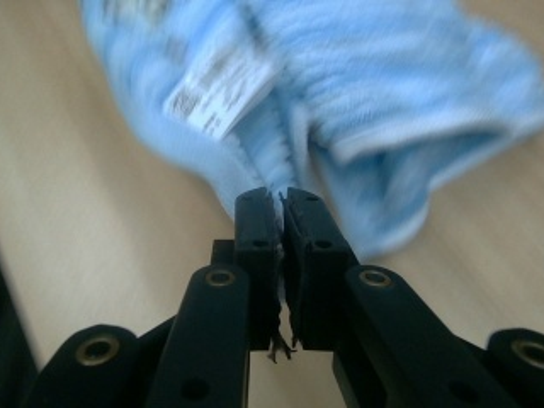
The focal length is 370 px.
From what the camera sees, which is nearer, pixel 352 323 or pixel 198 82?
pixel 352 323

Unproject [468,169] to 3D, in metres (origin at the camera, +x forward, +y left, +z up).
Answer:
(0.194, -0.098, 0.017)

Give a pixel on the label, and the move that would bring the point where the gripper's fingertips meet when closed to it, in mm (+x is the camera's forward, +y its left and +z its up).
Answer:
(218,92), offset (22, 18, 50)

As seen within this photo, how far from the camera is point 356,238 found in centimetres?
17.2

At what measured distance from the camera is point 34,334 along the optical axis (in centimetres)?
15.4

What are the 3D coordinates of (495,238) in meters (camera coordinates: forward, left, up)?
(0.181, -0.104, -0.016)

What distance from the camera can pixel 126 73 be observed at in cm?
15.7

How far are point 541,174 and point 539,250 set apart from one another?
0.041 metres

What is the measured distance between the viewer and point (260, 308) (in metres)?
0.079

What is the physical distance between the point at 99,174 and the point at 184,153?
0.226ft

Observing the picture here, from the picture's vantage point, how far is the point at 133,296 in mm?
162

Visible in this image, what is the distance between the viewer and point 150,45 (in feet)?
0.517

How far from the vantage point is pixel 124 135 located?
0.192 meters

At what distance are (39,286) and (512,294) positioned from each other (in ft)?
0.701

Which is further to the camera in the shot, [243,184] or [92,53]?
[92,53]

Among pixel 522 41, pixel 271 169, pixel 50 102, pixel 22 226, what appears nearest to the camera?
pixel 271 169

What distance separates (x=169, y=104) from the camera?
0.142 meters

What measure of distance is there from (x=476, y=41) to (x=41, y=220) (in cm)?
24.2

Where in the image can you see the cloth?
(390, 77)
